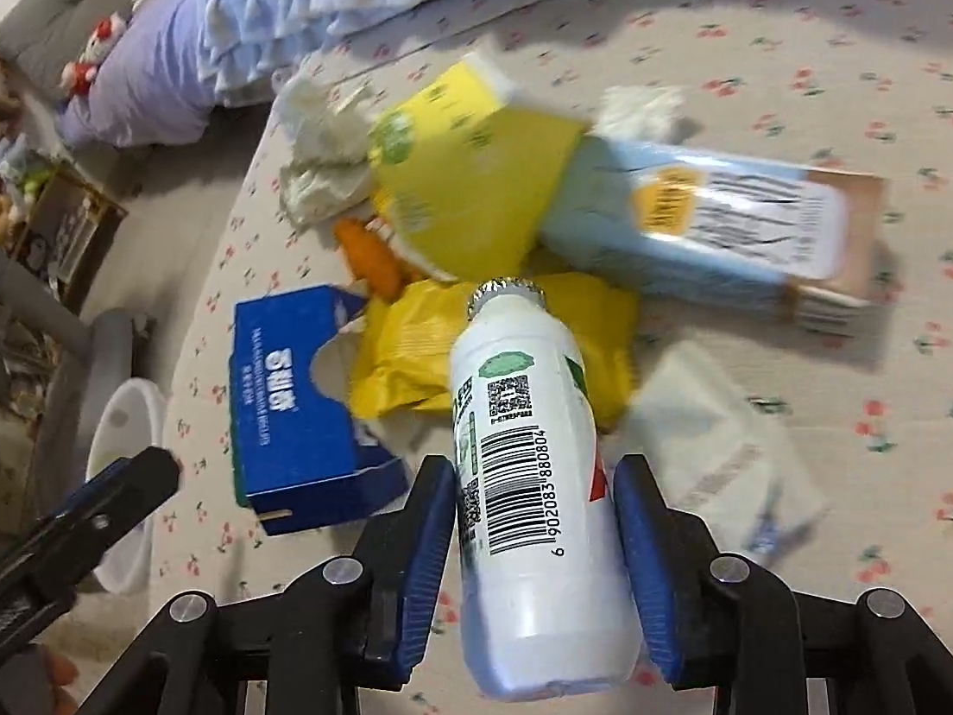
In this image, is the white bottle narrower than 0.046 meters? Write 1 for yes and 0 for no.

1

